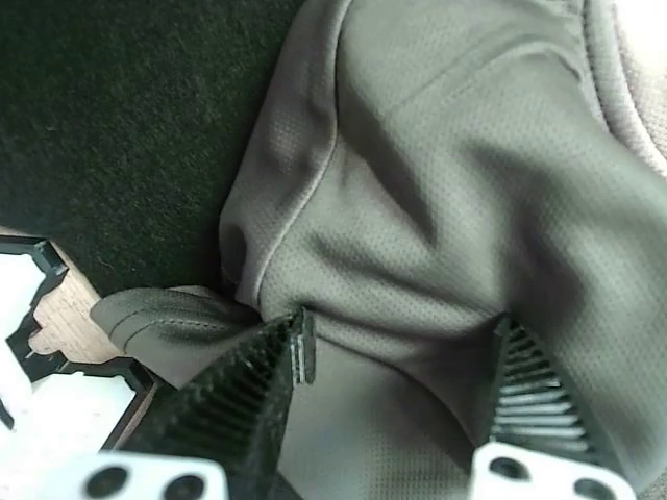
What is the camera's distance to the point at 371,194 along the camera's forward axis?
155mm

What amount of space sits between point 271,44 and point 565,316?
0.12m

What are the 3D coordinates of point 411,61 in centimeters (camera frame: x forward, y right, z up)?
(13.3, 2.3, 5.1)

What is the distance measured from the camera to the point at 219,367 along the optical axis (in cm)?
12.9

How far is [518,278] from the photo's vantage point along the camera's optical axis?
0.478ft

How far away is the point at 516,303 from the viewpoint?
149mm

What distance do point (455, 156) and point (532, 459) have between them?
82 millimetres

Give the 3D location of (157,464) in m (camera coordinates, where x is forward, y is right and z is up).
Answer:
(0.093, -0.033, -0.043)

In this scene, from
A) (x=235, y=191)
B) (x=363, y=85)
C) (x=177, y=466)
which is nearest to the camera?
(x=177, y=466)

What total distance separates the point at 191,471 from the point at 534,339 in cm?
9.9

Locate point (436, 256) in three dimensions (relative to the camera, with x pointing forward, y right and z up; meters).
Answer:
(0.148, 0.034, -0.004)

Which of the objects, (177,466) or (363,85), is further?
(363,85)

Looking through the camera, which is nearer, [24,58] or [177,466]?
[177,466]

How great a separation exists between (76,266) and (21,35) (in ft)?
0.27

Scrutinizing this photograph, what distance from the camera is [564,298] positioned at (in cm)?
13.6

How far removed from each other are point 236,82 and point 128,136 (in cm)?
4.2

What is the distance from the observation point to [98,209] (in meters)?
0.17

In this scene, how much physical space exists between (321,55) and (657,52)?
104 mm

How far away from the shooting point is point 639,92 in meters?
0.15

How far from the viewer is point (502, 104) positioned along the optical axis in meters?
0.14

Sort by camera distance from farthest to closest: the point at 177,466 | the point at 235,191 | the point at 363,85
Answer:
the point at 235,191 → the point at 363,85 → the point at 177,466

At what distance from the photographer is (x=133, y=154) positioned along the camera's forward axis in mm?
164
